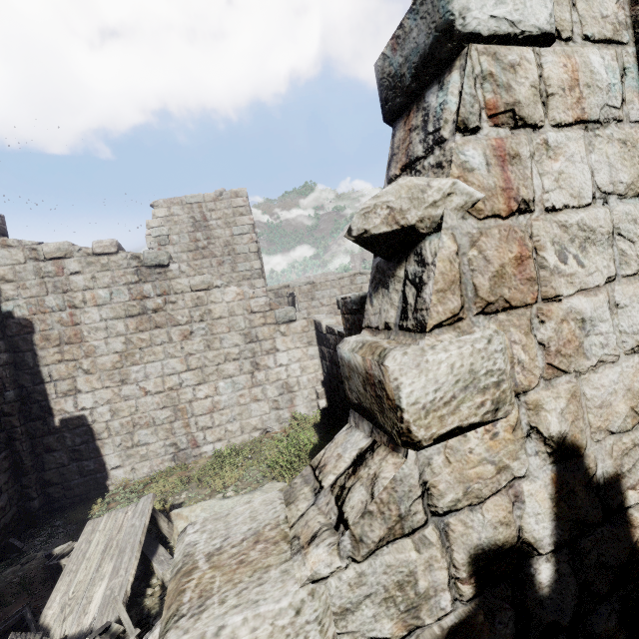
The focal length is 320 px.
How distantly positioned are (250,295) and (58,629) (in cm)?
796

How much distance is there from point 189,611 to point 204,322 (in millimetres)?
9199

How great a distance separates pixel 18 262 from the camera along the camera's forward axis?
8.69 m

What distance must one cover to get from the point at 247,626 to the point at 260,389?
9381 mm

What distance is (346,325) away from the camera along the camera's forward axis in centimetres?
688

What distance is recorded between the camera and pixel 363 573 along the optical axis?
146 cm

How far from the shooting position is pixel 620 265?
6.51 feet

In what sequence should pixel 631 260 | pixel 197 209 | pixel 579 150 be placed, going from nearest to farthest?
pixel 579 150, pixel 631 260, pixel 197 209

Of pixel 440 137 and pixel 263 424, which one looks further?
pixel 263 424

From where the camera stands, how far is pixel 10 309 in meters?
8.62

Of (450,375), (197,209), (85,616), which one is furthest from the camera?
(197,209)

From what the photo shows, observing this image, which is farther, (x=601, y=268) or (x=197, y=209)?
(x=197, y=209)

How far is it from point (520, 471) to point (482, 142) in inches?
69.7

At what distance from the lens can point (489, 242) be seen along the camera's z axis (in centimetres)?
168

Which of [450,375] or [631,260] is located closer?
[450,375]

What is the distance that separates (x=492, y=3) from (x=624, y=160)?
124cm

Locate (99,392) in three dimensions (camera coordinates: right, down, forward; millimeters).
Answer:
(-6304, 2101, 9148)

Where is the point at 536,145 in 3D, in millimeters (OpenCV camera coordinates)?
(1207, -969, 1776)

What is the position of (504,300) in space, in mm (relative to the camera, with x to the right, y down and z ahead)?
(990, -104, 1707)

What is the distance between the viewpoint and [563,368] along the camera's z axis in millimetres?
1836

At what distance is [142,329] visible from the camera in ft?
31.1

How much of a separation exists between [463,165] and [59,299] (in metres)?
10.8

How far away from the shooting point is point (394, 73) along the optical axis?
2.13m
